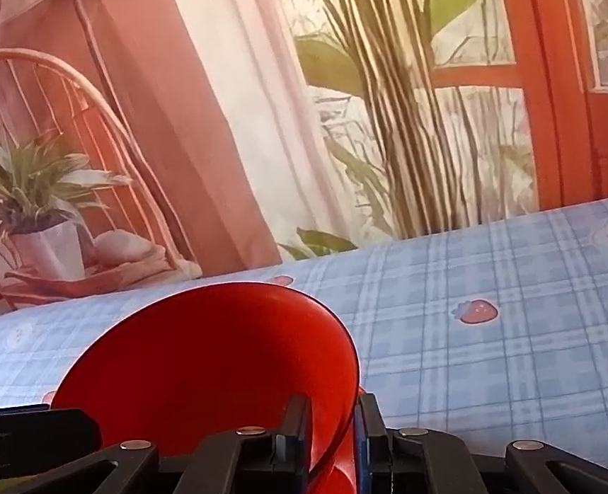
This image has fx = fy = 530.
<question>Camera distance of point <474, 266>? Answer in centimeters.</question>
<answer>38.6</answer>
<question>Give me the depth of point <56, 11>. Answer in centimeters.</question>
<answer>49.0</answer>
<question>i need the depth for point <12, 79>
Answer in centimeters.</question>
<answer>55.3</answer>
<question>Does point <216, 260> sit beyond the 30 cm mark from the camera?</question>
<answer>Yes.</answer>
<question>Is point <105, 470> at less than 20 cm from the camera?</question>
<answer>Yes.</answer>
